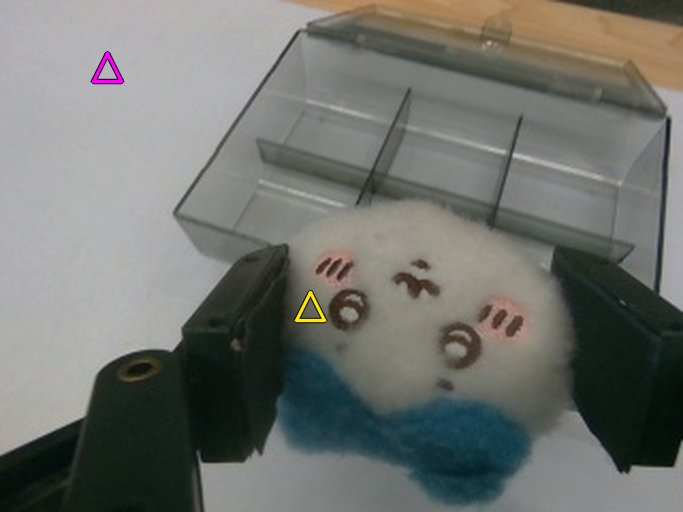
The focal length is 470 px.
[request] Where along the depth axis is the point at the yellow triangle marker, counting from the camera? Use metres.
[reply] ~0.078 m
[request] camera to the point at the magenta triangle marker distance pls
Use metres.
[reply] ~0.300 m
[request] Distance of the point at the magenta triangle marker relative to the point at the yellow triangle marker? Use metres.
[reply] ~0.292 m
